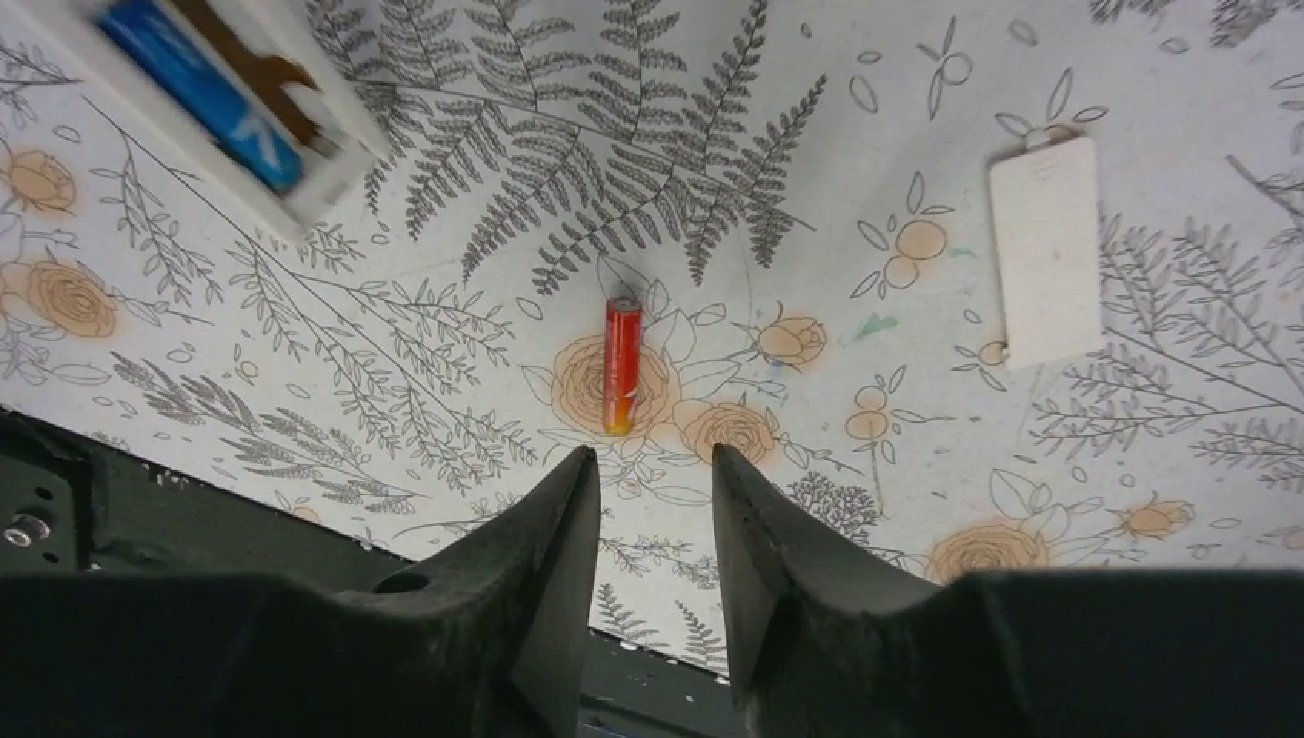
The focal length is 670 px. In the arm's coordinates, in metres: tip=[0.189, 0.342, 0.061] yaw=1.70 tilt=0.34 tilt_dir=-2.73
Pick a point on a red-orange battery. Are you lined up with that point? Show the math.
Red-orange battery: at (622, 308)
Going straight down, the gripper lands at: (675, 339)
Offset right in the picture ≈ -0.016 m
Offset up in the picture ≈ 0.011 m
Picture right, in the arm's axes = (cos(yaw), sin(yaw)) = (cos(1.70), sin(1.70)) = (-0.129, 0.992)
Picture up, in the arm's axes = (-sin(yaw), cos(yaw)) = (-0.992, -0.129)
Move = offset right × picture right + offset up × picture up = -0.016 × (-0.129, 0.992) + 0.011 × (-0.992, -0.129) = (-0.009, -0.017) m
Goal = tip + move = (0.189, 0.342) + (-0.009, -0.017) = (0.180, 0.325) m
Distance to move = √((-0.009)² + (-0.017)²) = 0.019 m
Lined up (within 0.02 m)? 0.019 < 0.02, so yes
